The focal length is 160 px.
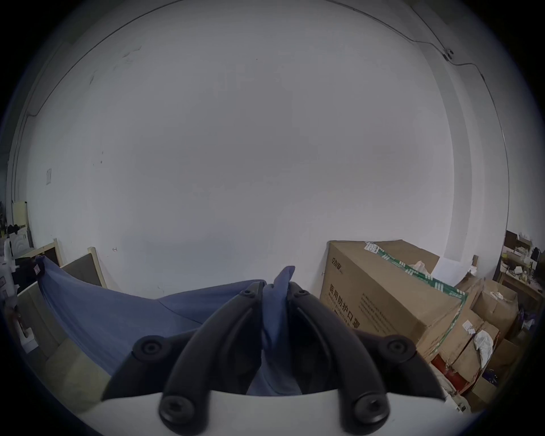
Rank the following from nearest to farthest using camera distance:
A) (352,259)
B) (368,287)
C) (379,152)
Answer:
(368,287) → (352,259) → (379,152)

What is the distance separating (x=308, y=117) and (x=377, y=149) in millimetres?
418

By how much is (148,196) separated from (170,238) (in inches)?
9.73

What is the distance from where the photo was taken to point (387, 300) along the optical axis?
334mm

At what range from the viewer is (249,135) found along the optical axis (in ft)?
2.115

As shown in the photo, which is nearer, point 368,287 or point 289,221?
point 368,287

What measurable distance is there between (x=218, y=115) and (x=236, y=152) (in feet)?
0.683

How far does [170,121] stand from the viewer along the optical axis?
588mm

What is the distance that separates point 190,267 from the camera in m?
0.732

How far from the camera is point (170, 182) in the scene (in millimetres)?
647

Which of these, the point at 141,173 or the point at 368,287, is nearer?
the point at 368,287

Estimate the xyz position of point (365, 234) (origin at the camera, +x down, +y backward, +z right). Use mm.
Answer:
(88, -789, 511)

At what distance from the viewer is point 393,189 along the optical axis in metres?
0.753

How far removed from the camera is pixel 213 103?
596mm

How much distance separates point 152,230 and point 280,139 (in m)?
0.771

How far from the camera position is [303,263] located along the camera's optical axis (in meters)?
0.784

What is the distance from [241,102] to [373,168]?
2.409ft

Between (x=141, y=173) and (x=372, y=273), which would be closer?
(x=372, y=273)

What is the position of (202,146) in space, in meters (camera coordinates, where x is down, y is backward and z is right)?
(-0.324, -0.633, -0.315)

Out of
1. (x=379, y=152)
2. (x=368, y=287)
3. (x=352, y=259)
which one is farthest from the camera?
(x=379, y=152)

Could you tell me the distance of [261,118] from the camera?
633 millimetres

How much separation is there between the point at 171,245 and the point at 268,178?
579 millimetres

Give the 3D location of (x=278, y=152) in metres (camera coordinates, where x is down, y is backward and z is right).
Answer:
(-0.288, -0.671, 0.025)
